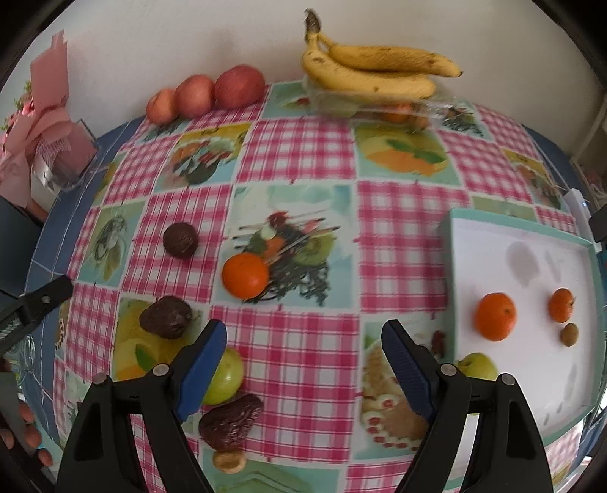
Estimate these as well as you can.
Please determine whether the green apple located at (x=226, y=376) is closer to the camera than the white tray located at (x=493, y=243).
yes

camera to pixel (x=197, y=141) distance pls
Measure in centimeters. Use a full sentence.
The camera sees pixel (x=197, y=141) at a depth of 27.2 centimeters.

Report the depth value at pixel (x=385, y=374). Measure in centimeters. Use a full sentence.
Pixel (x=385, y=374) is at a depth of 15.4 centimeters.

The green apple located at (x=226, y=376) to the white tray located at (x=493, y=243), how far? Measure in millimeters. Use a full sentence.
A string stretched from the green apple located at (x=226, y=376) to the white tray located at (x=493, y=243) would measure 263 millimeters.

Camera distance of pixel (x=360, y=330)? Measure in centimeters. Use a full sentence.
The camera is separated from pixel (x=360, y=330) by 16.9 centimeters.

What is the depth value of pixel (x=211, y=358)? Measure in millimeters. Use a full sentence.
The z-distance from the camera to pixel (x=211, y=358) is 90 millimeters.

